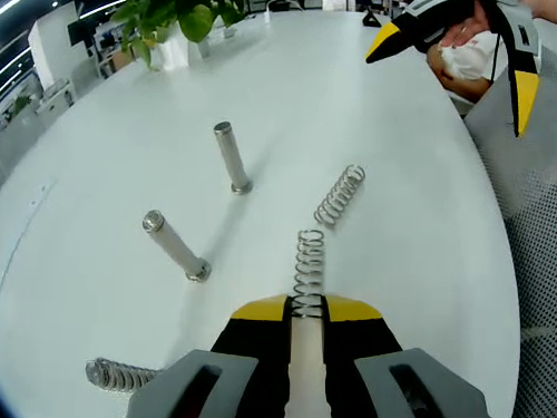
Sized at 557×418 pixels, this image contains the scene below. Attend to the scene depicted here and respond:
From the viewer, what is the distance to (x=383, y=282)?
126 mm

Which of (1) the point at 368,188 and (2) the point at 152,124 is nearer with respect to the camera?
(1) the point at 368,188

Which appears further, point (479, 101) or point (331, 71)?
point (331, 71)

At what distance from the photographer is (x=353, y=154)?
19.7 centimetres

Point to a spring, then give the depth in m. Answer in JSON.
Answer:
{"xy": [310, 260], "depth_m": 0.143}

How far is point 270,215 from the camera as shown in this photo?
16.8 cm

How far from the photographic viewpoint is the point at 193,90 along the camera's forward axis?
348 mm

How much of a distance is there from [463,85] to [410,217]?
83.3 centimetres

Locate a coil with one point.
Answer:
(118, 376)

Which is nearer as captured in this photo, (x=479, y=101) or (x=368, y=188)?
(x=368, y=188)

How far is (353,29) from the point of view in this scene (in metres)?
0.610

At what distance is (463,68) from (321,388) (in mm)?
1014

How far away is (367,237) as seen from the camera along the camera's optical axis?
146 millimetres

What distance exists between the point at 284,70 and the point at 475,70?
2.530 ft

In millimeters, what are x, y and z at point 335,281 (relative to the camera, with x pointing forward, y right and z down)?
(132, 33, 43)

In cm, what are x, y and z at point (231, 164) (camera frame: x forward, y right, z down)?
(16.3, -3.4, -3.1)

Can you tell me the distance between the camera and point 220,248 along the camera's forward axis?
15.7 centimetres

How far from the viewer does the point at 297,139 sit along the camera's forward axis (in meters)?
0.219

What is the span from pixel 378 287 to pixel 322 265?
0.120 feet
